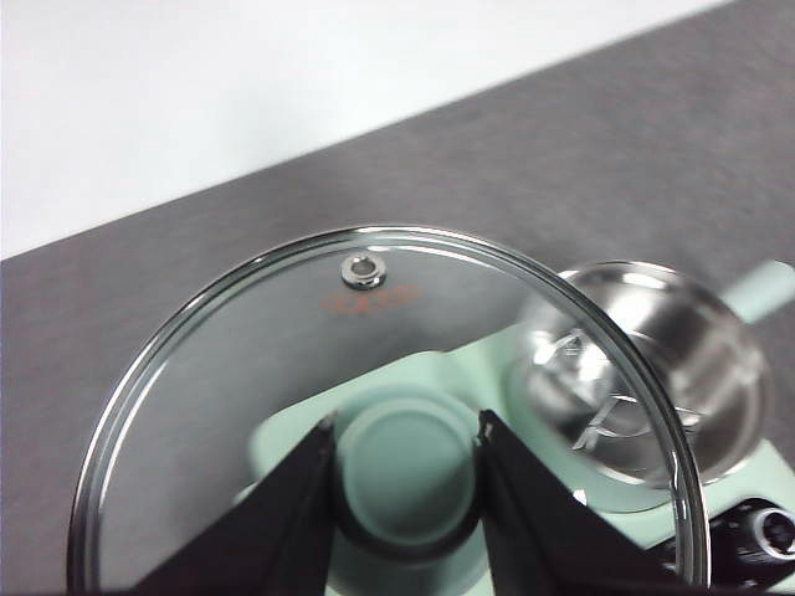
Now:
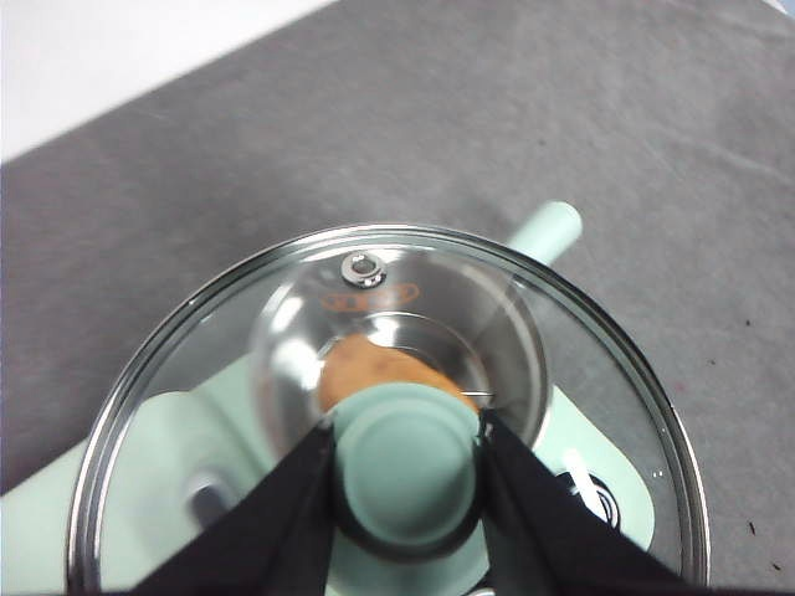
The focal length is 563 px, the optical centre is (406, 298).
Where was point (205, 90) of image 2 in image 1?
[448, 123]
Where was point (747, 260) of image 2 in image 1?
out of view
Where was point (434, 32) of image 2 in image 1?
[652, 98]
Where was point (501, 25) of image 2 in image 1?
[716, 99]
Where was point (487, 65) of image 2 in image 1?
[700, 133]
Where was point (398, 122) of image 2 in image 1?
[612, 172]
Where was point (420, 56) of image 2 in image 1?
[637, 117]
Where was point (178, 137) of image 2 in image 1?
[423, 159]
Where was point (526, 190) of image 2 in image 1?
[728, 250]
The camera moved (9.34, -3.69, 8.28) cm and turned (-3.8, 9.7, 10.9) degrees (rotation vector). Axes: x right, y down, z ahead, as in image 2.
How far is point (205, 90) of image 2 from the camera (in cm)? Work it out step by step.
Match in image 1: (448, 123)
Lens distortion: small
With the camera's turn undone = (448, 123) rotated by (3.8, -9.7, -10.9) degrees = (314, 84)
Disparity in x = 314 - 205 = 109 px
Pixels from centre = 314 - 406 = -92 px
Depth = (focal length * move right - pixels from centre * move ahead) / disparity = (563 * 9.34 - (-92) * 8.28) / 109 = (5258.42 - (-761.76)) / 109 = 6020.18 / 109 = 55.2 cm
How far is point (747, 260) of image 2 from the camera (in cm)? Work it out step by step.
Match in image 1: out of view, so can't triangulate
Depth ~ 50.0 cm
